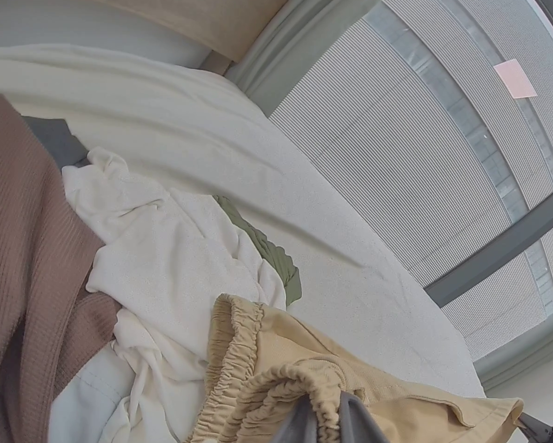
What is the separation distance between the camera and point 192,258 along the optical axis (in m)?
0.194

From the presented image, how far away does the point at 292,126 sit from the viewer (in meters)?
1.129

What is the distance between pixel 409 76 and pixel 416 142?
1.021 ft

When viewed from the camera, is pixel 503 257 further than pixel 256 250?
Yes

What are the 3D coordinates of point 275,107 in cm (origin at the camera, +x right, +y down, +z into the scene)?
(-1.6, -50.5, 105.0)

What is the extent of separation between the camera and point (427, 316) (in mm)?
769

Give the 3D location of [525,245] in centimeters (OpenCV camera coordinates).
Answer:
(131.9, 6.2, 86.9)

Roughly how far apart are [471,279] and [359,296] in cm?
106.7

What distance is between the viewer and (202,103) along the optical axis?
59.1 cm

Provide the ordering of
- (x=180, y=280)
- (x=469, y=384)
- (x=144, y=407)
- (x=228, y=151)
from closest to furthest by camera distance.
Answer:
(x=144, y=407) → (x=180, y=280) → (x=228, y=151) → (x=469, y=384)

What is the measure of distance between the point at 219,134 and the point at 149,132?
0.196 m

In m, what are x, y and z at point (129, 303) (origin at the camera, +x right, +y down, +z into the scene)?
(-0.092, 0.045, 0.132)

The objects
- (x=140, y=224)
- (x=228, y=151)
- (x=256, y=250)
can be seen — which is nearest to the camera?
(x=140, y=224)

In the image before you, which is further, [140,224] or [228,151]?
[228,151]

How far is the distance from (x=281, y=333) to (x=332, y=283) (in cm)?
26.8

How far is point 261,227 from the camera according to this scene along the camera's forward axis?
386mm

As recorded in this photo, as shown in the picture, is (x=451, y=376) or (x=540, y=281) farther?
(x=540, y=281)

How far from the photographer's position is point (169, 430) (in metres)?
0.098

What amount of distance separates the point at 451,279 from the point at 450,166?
651 millimetres

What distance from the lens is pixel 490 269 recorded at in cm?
96.9

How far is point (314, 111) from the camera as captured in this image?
1.087m

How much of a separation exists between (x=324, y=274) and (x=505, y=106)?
1.302 metres

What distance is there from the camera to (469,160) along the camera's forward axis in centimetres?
97.5
